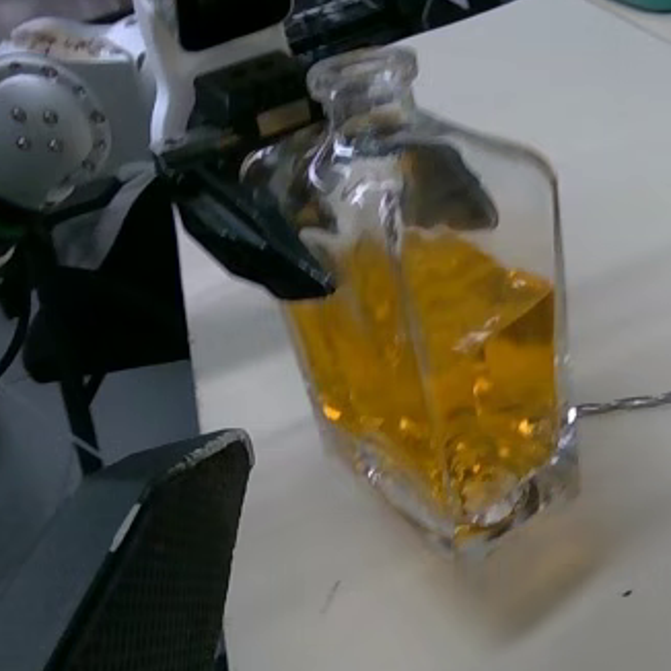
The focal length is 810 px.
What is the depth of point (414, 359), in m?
0.232
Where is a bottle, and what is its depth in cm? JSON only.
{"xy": [431, 357], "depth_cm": 23.1}
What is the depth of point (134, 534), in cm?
6.8
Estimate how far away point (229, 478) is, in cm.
9.5
